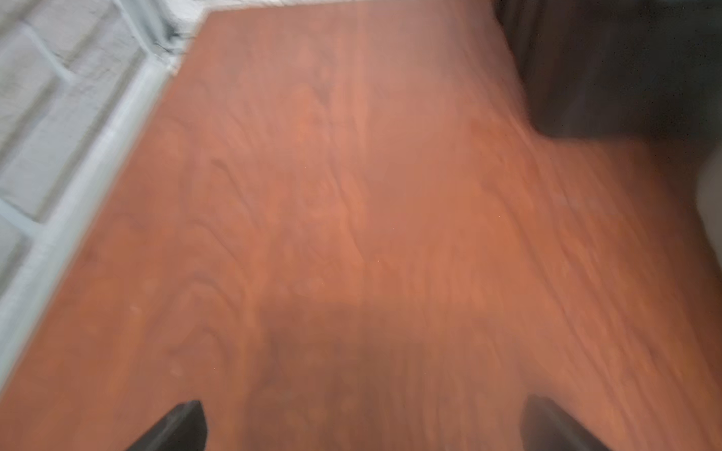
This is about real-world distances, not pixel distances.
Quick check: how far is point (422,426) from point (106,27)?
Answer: 438 millimetres
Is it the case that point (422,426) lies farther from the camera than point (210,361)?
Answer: nope
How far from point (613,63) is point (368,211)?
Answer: 151 millimetres
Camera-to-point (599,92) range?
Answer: 190 millimetres
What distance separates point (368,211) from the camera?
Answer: 220 millimetres
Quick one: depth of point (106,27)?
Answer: 346 millimetres
